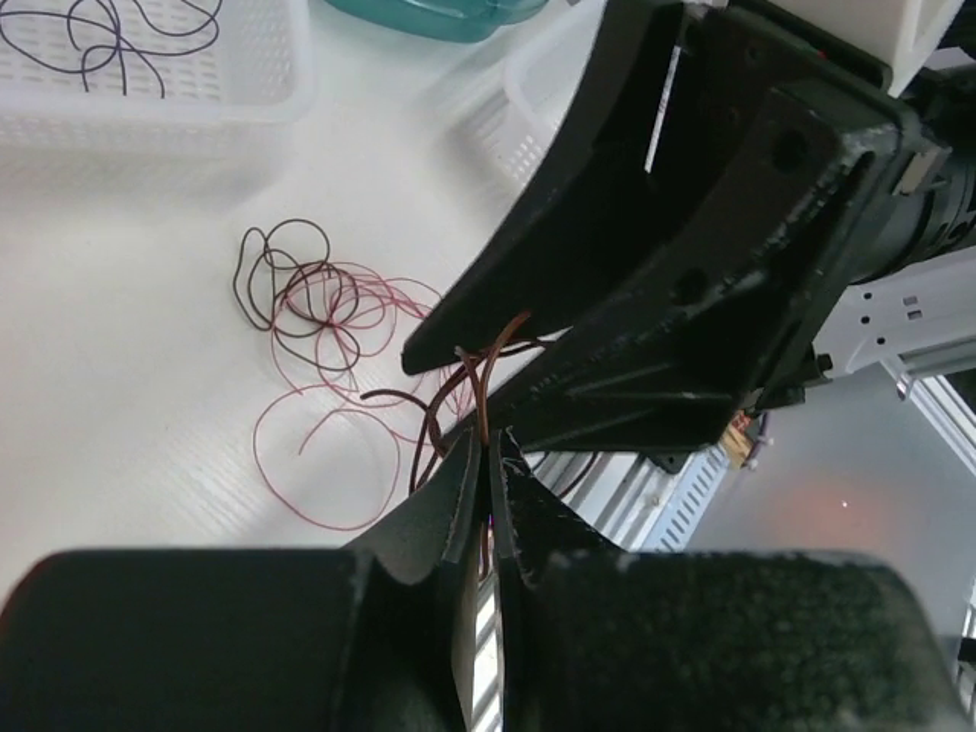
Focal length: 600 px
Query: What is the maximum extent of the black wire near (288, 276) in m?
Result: 0.126
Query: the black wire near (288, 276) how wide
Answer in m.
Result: 0.082
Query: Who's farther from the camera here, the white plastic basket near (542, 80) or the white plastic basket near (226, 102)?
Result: white plastic basket near (542, 80)
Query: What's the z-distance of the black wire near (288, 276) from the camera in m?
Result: 0.446
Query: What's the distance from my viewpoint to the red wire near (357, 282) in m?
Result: 0.469
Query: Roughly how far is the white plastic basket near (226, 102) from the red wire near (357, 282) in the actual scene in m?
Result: 0.167
